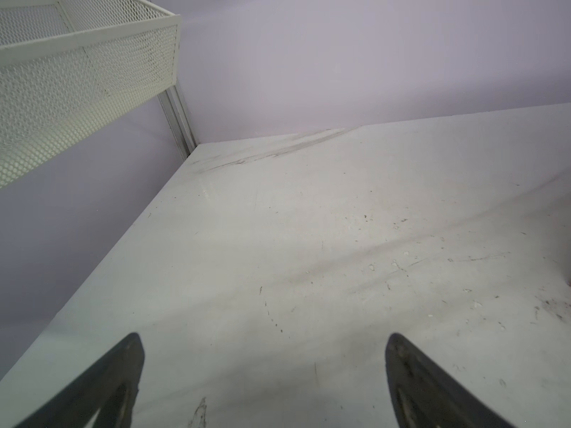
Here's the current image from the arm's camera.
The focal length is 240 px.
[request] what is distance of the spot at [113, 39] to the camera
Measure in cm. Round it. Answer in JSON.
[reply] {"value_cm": 16}
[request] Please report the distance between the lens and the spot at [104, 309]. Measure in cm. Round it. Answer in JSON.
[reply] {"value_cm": 22}
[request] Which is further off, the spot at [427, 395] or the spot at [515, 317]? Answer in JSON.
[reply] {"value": "spot at [515, 317]"}
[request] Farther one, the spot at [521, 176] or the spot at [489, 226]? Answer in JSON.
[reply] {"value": "spot at [521, 176]"}
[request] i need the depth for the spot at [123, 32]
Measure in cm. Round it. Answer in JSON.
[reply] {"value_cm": 17}
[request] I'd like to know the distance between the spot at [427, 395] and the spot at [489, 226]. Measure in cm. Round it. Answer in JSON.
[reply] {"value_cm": 21}
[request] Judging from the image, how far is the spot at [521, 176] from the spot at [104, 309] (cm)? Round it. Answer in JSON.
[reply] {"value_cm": 44}
